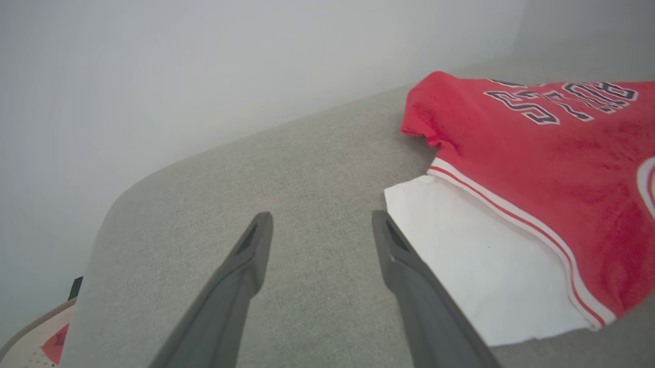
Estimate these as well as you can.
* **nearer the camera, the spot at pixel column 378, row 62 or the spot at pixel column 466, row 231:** the spot at pixel column 466, row 231
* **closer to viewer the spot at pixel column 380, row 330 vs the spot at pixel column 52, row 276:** the spot at pixel column 380, row 330
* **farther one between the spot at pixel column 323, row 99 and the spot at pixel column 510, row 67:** the spot at pixel column 323, row 99
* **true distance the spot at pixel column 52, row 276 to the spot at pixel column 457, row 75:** 1041mm
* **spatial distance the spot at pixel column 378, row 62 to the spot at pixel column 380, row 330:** 550mm
